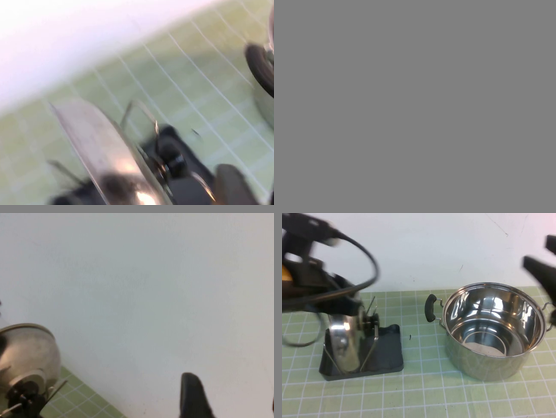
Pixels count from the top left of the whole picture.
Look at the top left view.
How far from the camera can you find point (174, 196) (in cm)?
42.8

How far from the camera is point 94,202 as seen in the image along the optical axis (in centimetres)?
43.5

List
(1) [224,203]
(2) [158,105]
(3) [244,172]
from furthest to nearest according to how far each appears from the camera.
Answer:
(2) [158,105] > (3) [244,172] > (1) [224,203]

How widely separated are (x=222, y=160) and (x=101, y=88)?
233 millimetres

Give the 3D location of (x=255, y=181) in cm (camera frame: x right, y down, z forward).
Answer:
(16.4, 11.0, 42.4)

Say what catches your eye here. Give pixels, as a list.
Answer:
- lid (110, 155)

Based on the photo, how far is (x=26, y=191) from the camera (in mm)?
455

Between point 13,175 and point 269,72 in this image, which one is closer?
point 269,72

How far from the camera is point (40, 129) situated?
50.4 cm

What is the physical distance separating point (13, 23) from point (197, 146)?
0.305 meters

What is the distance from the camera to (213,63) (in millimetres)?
531

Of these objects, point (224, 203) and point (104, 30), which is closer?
point (224, 203)

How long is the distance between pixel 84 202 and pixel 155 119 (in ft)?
0.541

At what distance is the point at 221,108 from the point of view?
1.593 feet

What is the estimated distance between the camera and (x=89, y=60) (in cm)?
53.7

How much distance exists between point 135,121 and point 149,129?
27 mm

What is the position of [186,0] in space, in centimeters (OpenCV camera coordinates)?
(8.6, -17.6, 53.3)

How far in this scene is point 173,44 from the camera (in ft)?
1.835
